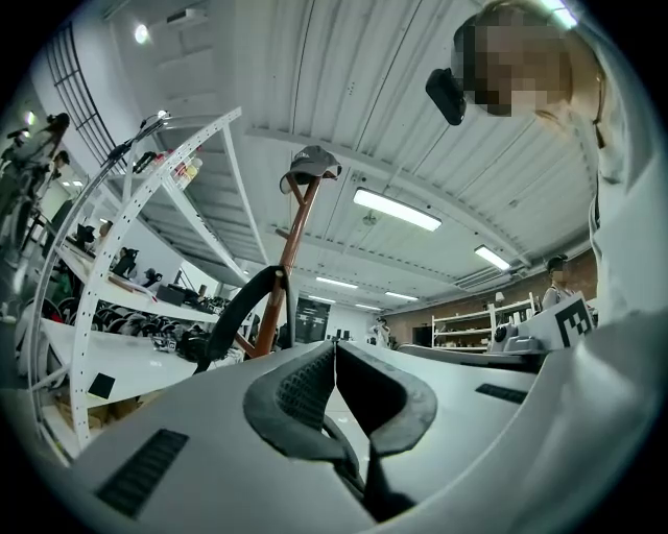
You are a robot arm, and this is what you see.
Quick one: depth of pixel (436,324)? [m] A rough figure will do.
4.45 metres.
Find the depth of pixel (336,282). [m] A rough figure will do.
4.44 metres.
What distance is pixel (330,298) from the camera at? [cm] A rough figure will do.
479 centimetres.
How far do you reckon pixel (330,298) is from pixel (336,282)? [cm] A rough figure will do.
68 centimetres.
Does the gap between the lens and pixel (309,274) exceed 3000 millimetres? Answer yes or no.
Yes.
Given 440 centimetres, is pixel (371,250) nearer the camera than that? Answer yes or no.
Yes.
